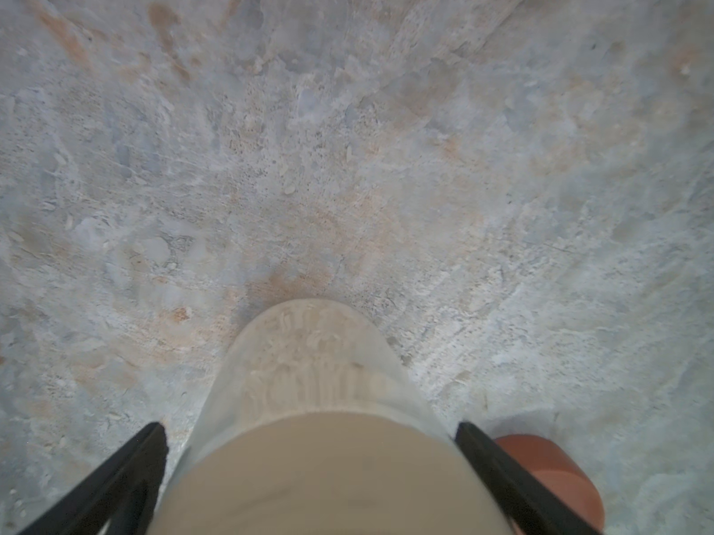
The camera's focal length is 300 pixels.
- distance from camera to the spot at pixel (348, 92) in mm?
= 138
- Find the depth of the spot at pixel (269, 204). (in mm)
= 139
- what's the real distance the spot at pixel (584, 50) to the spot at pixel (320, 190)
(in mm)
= 140
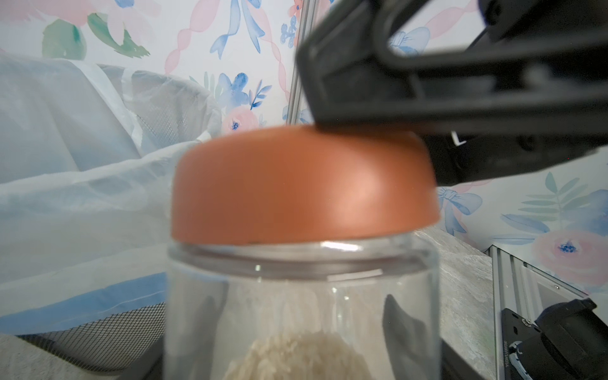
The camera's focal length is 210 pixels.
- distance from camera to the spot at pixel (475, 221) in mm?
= 578
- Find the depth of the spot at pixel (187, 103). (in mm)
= 250
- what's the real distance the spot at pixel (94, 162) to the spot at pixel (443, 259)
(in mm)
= 650
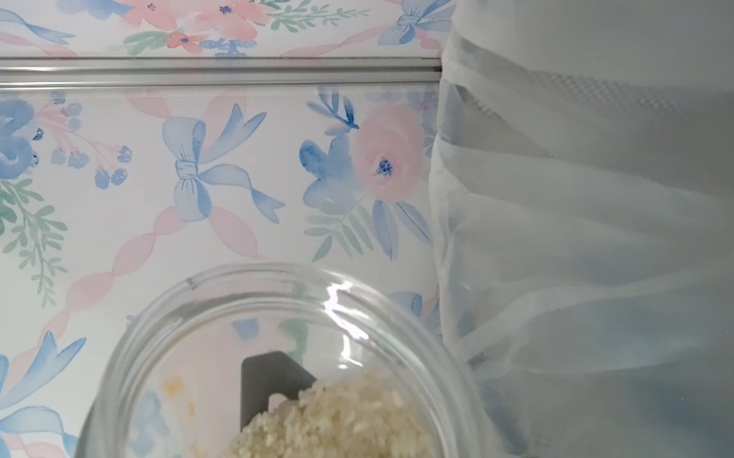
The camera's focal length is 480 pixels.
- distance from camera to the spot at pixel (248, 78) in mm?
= 677
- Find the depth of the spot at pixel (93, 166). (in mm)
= 601
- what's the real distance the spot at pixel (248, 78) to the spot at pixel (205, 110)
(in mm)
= 76
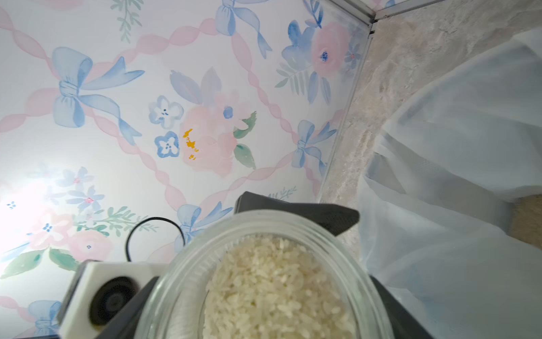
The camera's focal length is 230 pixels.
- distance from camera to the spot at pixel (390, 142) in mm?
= 230
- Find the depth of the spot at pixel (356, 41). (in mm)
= 701
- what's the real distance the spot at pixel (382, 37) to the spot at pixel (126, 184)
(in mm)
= 743
